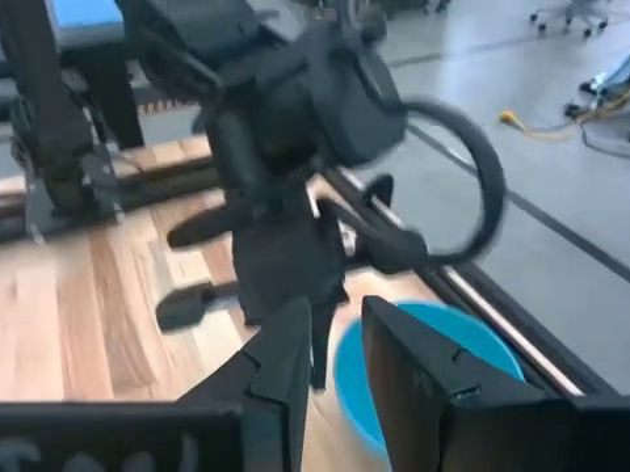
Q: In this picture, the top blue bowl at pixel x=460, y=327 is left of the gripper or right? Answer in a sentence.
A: The side of the gripper that the top blue bowl at pixel x=460, y=327 is on is the right.
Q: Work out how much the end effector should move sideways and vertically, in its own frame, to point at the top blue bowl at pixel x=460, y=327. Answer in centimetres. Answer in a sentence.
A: Aligning the claw with the top blue bowl at pixel x=460, y=327 in the gripper frame takes 14.8 centimetres right and 16.8 centimetres down.
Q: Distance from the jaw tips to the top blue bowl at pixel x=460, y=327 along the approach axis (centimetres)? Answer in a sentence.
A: The approach depth from the fingertips to the top blue bowl at pixel x=460, y=327 is about 25.6 centimetres.
